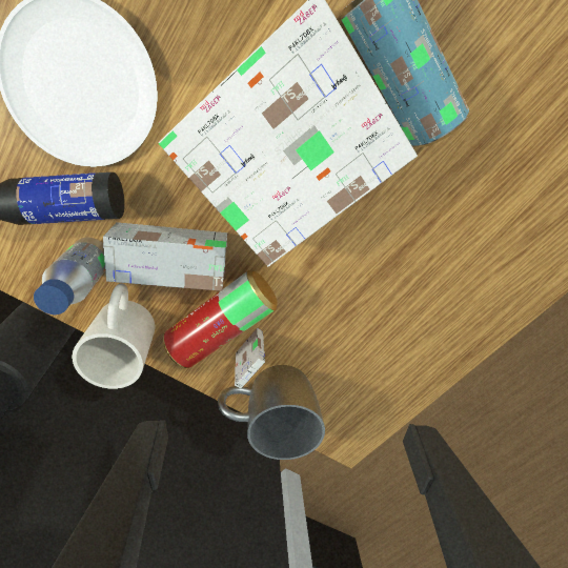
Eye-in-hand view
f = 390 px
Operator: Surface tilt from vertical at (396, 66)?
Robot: 57 degrees
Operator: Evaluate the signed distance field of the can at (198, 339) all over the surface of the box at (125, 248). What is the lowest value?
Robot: 0.7 centimetres
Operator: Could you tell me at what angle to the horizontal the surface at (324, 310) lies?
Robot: 0 degrees
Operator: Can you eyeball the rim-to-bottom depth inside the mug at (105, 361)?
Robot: 7.1 centimetres
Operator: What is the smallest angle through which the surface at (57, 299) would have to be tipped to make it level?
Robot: 0 degrees
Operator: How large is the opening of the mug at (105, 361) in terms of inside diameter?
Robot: 6.6 centimetres
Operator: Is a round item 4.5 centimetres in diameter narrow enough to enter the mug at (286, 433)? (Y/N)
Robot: Y
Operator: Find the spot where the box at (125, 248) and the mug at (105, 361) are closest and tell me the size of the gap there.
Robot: 0.7 centimetres
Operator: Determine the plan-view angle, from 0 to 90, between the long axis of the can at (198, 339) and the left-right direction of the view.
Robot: 37 degrees
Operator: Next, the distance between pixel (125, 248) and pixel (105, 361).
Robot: 15.3 centimetres
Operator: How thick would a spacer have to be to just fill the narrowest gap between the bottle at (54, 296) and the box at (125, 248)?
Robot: 0.8 centimetres
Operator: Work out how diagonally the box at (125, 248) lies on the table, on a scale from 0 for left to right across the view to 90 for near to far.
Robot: 8 degrees
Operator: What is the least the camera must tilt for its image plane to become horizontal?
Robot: 28 degrees
